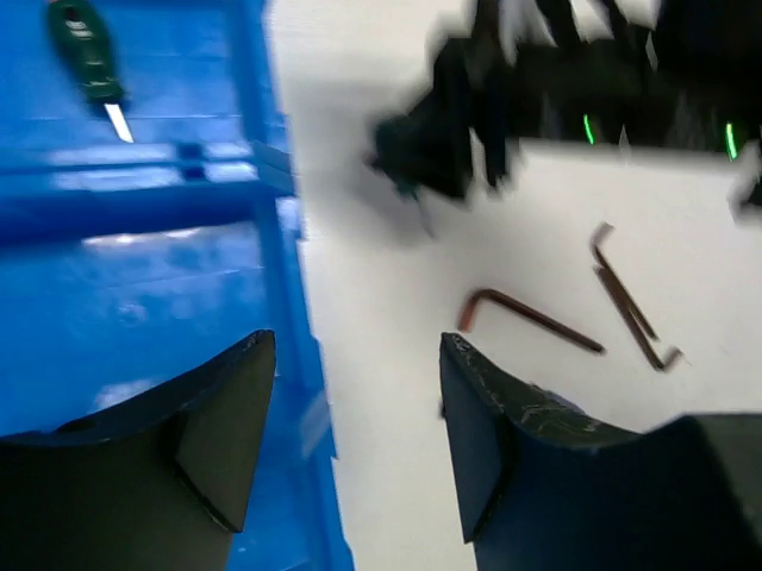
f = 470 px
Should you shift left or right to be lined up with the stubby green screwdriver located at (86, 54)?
left
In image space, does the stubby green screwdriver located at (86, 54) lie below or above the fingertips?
above
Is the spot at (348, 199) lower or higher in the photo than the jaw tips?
higher
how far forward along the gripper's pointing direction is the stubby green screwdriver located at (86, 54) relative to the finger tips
202 mm
